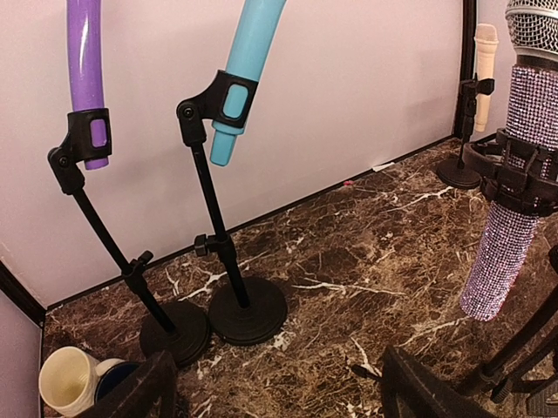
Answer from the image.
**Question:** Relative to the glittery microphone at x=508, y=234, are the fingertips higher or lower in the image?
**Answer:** lower

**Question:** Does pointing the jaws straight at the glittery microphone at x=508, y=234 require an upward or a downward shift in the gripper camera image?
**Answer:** up

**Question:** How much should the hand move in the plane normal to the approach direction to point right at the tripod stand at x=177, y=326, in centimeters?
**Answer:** 13.8 cm left, 22.3 cm down

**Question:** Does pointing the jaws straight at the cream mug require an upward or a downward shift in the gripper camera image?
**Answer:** down

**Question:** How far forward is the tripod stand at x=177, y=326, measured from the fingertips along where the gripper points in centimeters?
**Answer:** 22.5 cm

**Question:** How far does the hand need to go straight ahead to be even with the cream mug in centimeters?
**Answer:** 11.8 cm

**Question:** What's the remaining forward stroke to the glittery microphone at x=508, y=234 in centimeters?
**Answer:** 6.7 cm

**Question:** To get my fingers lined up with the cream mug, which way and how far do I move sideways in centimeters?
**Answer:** 27.4 cm left

